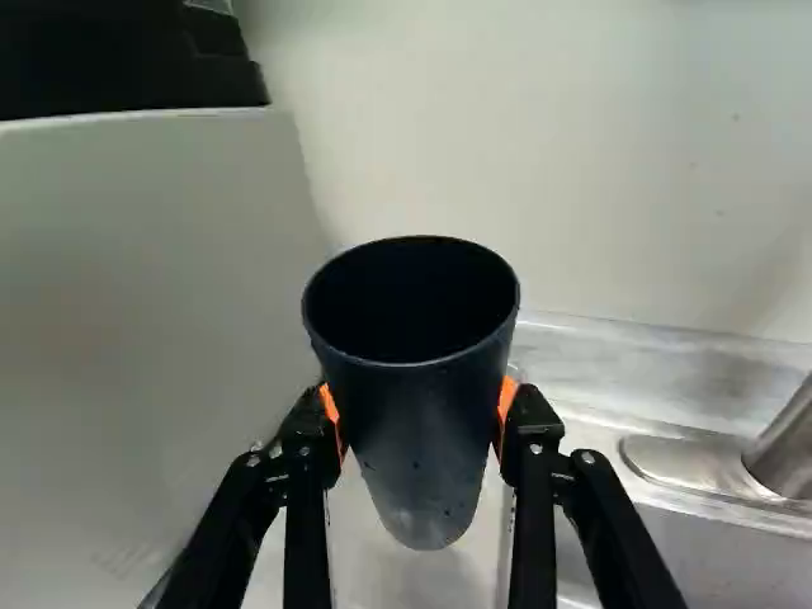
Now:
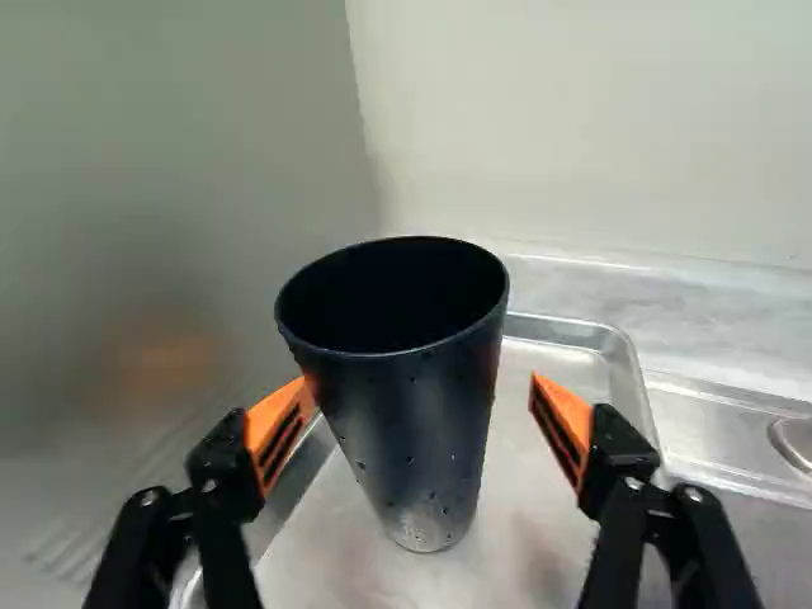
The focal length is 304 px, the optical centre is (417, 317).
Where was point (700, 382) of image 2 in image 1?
[578, 406]
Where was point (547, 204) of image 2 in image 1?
hidden
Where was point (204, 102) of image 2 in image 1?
[201, 247]
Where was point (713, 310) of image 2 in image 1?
[580, 353]
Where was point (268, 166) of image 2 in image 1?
[244, 274]
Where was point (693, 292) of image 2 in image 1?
[565, 341]
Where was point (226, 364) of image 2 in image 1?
[215, 417]
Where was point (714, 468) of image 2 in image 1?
hidden
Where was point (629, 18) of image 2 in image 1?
[499, 160]
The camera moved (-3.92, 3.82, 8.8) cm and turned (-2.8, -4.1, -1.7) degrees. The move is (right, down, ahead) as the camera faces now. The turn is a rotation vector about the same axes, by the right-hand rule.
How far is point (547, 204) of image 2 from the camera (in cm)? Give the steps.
Same point in image 1: hidden, so can't triangulate
Depth ≈ 28.7 cm
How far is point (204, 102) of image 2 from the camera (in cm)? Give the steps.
Same point in image 1: (201, 247)
Lens distortion: small
With the camera's turn undone = (201, 247) rotated by (2.8, 4.1, 1.7) degrees = (232, 229)
Shift in y = 229 - 102 = 127 px
Pixels from centre = 229 - 317 = -88 px
Depth = (focal length · move down - pixels from centre · move ahead) / shift = (304 · 3.82 - (-88) · 8.8) / 127 = (1161.28 - (-774.4)) / 127 = 1935.68 / 127 = 15.2 cm
